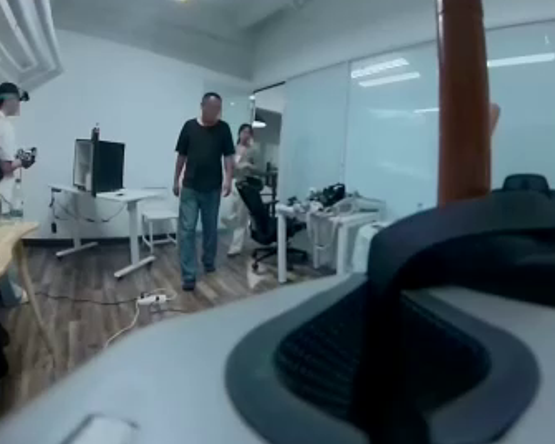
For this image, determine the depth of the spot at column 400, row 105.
around 200.3 centimetres
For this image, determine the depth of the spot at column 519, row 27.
around 96.1 centimetres
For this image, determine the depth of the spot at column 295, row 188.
around 331.1 centimetres
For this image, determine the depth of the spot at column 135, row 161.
around 340.9 centimetres
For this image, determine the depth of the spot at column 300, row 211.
around 211.4 centimetres
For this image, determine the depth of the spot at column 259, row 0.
around 282.5 centimetres
